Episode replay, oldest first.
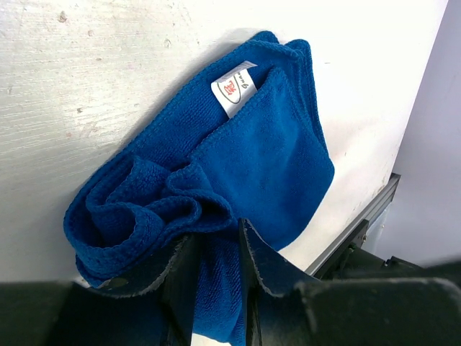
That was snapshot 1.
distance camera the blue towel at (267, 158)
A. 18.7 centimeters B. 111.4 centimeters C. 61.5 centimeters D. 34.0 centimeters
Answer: A
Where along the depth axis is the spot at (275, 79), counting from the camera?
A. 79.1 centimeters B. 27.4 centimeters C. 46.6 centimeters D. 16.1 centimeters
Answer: D
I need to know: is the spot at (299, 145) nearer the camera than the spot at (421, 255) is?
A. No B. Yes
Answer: B
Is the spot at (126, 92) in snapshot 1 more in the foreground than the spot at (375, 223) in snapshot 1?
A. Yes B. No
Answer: A
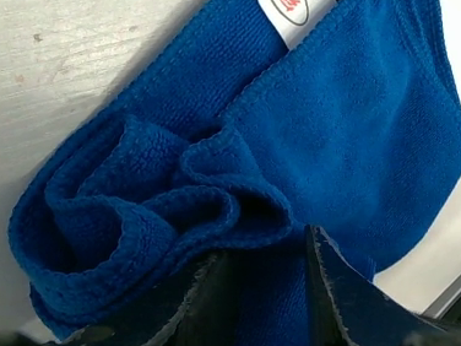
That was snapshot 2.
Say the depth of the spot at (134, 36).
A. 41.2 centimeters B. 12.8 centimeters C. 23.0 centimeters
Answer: B
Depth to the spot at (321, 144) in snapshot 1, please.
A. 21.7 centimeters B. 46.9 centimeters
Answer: A
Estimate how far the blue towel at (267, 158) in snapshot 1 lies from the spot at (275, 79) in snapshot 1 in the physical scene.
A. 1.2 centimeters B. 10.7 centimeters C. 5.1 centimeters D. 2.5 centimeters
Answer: C
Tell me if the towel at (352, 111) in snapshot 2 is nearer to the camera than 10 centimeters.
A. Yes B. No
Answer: B
